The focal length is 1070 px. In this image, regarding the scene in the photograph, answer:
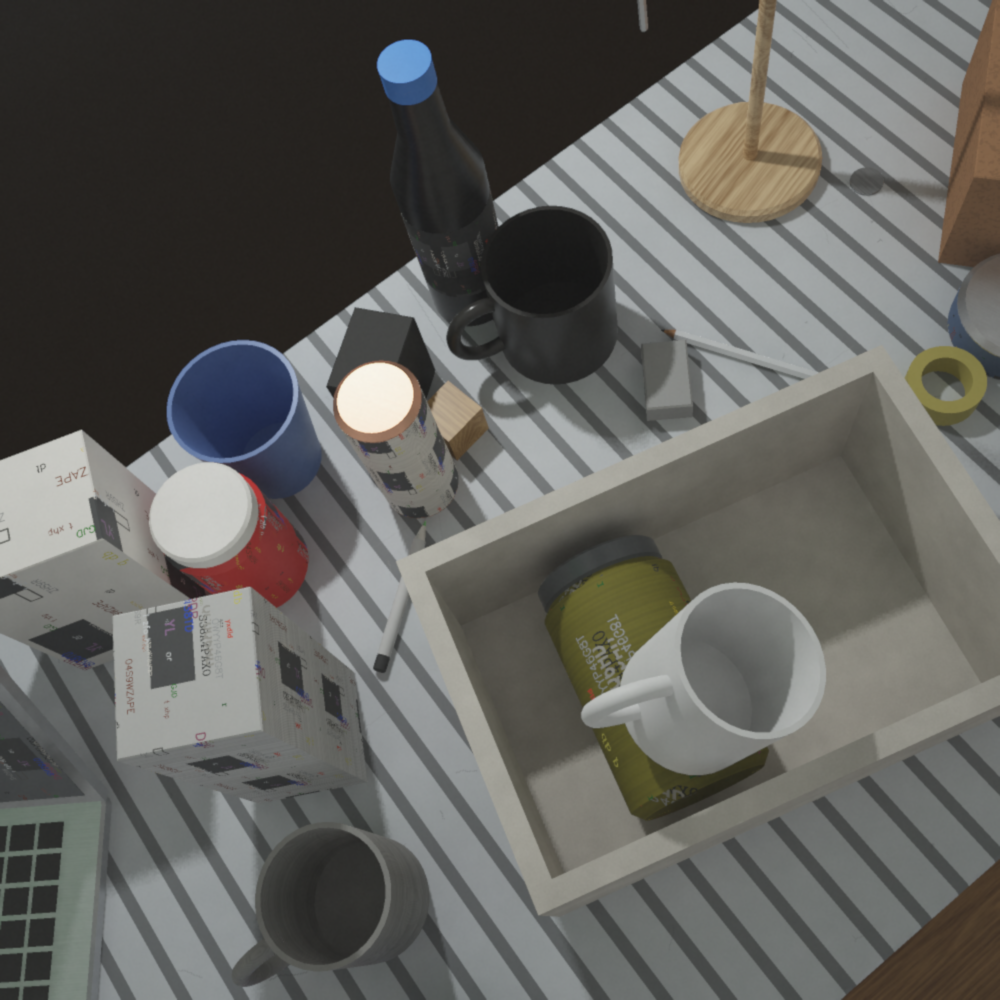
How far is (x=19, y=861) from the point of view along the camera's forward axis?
674 millimetres

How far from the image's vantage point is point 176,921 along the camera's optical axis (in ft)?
2.167

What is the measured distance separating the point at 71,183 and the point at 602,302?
0.564 metres

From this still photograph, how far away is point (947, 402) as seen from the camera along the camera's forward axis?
2.279 feet

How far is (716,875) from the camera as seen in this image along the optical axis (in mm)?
628

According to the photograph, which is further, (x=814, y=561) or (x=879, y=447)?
(x=814, y=561)

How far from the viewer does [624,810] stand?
0.645 meters

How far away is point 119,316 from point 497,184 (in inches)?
20.34

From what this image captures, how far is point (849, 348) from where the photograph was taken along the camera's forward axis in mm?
739

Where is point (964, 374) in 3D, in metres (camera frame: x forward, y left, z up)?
(0.710, -0.308, 0.083)

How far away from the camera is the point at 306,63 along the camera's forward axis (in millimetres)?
1047

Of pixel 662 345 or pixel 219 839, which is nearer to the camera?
pixel 219 839

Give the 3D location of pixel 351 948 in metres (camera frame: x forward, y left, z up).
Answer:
(0.637, 0.088, -0.267)

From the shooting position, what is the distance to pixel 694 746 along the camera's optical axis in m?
0.519

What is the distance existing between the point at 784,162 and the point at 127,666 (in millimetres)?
574

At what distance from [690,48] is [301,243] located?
606 mm

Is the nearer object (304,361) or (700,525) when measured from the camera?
(700,525)

